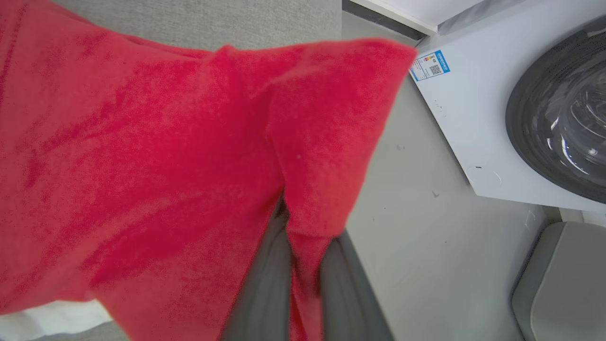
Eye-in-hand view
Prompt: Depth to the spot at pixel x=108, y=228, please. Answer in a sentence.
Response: The camera is separated from the spot at pixel x=108, y=228 by 11.9 centimeters.

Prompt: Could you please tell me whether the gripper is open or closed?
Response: The gripper appears to be closed on the red fabric.

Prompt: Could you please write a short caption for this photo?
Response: Red cloth held in a gripper near a white front-loading machine.

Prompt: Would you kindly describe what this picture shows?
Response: A gripper holds a piece of red fabric above a grey floor, with a white appliance that has a round, dark-rimmed door at the upper right.

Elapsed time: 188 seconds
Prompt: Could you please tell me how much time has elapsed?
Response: 188 seconds

